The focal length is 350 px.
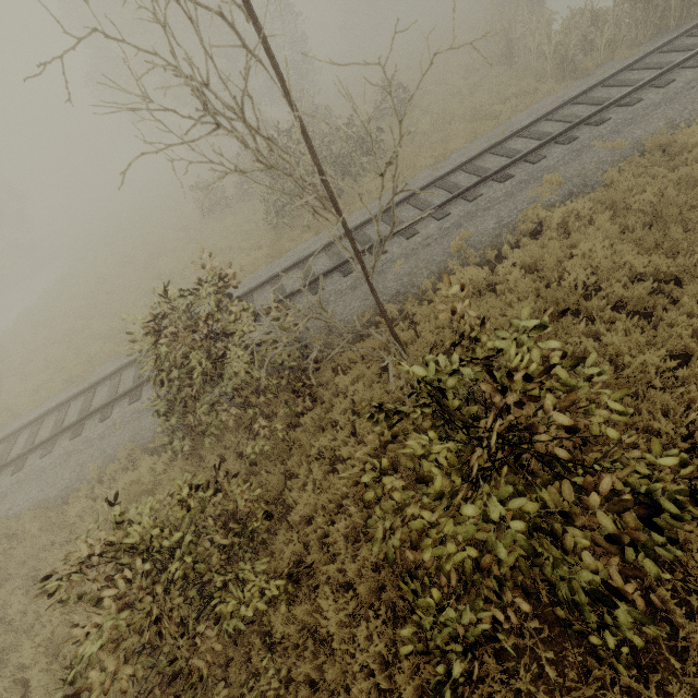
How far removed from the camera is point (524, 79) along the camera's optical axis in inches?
582

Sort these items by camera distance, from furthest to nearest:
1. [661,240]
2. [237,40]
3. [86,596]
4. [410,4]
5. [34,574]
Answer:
[410,4]
[237,40]
[34,574]
[661,240]
[86,596]

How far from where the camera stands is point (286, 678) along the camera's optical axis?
15.5ft

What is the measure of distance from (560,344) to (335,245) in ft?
30.2

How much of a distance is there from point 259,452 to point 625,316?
25.0ft

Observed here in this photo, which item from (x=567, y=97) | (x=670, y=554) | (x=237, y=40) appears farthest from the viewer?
(x=237, y=40)

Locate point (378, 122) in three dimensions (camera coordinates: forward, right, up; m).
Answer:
(19.33, 1.66, 12.53)

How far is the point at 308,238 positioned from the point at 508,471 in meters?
12.0

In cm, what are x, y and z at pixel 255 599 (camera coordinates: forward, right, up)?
(405, -108, -291)

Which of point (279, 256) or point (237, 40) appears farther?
point (237, 40)

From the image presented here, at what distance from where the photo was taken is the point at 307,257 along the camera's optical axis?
11312mm

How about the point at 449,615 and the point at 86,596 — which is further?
the point at 86,596

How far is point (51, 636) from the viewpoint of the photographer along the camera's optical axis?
6.50 m

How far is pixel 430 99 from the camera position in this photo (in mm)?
19016

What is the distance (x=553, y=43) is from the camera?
45.8 ft

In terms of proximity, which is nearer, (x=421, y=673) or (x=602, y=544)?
(x=602, y=544)

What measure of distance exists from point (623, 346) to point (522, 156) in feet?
23.4

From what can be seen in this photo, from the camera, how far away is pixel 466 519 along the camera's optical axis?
291cm

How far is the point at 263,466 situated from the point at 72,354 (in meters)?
13.4

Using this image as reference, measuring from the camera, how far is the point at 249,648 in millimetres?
5141

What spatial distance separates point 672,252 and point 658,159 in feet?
10.1
